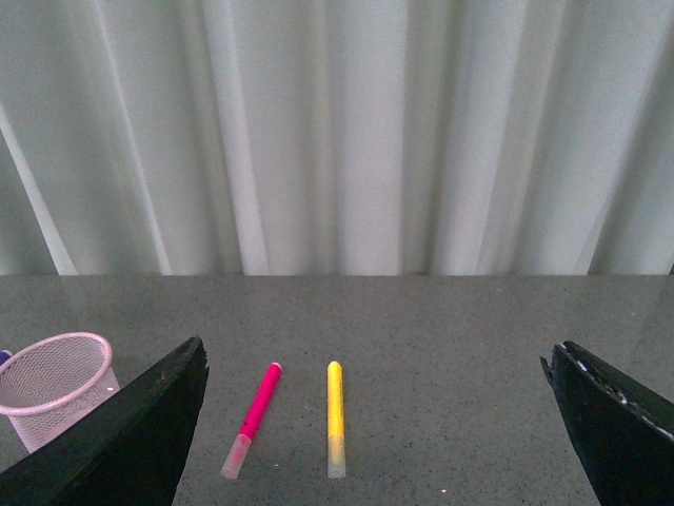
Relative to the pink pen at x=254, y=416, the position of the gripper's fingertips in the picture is higher.
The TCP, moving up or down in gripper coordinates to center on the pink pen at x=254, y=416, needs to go 26.5 cm down.
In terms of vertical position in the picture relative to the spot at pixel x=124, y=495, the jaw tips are further up.
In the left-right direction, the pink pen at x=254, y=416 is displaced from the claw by 8.9 cm to the left.
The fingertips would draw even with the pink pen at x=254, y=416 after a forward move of 19.6 cm.
